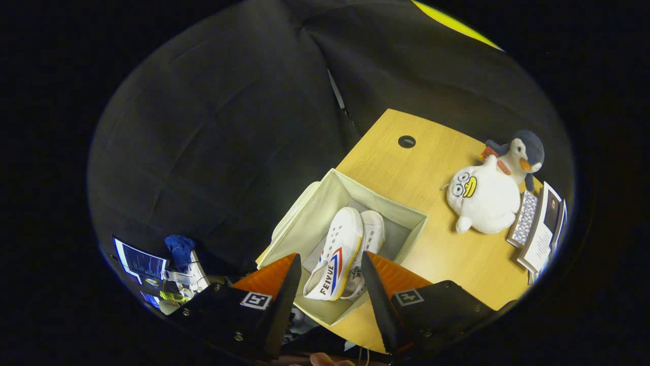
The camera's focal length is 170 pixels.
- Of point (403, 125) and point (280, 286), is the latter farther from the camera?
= no
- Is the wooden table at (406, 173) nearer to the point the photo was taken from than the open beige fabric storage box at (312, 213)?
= no
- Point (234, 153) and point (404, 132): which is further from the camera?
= point (234, 153)
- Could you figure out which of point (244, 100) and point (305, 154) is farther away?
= point (305, 154)
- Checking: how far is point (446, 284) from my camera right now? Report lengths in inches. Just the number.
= 2.5
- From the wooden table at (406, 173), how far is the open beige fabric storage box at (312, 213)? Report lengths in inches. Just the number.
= 11.7
